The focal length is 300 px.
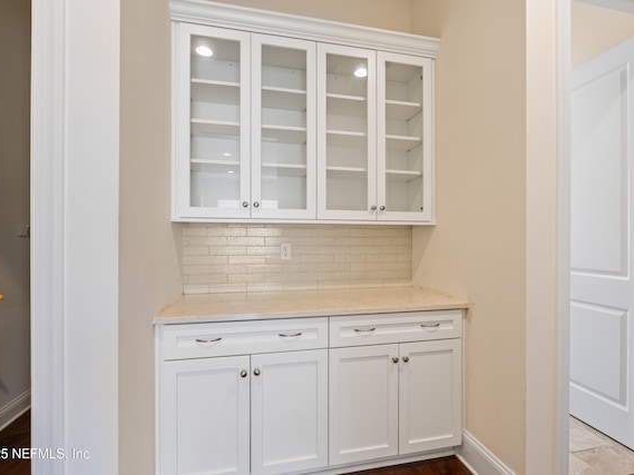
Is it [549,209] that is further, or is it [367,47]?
[367,47]

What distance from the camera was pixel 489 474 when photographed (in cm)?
149

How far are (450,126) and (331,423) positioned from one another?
183 centimetres

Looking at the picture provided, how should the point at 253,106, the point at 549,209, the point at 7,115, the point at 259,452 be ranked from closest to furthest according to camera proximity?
the point at 549,209 < the point at 259,452 < the point at 253,106 < the point at 7,115

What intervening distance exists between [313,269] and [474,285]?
102 centimetres

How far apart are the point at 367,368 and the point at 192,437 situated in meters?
0.90

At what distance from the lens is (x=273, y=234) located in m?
2.08

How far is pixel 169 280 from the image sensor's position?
1624mm

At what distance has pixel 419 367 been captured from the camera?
5.37ft

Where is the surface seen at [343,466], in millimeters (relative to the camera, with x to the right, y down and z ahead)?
(145, 1223, 1592)

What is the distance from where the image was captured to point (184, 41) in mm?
1649

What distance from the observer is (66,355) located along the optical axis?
94 cm

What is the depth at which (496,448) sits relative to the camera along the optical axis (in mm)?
1464

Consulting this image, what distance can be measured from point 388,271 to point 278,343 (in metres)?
1.10

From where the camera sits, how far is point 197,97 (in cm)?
175

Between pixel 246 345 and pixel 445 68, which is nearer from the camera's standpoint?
pixel 246 345

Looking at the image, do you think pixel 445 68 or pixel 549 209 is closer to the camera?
pixel 549 209

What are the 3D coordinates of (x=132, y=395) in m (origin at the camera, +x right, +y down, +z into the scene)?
(-0.68, 0.58, 1.12)

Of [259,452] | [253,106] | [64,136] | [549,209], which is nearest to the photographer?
[64,136]

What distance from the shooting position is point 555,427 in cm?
123

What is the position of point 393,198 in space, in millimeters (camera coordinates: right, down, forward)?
(515, -261, 1981)

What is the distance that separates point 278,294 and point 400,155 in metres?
1.25

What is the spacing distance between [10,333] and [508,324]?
3035 mm
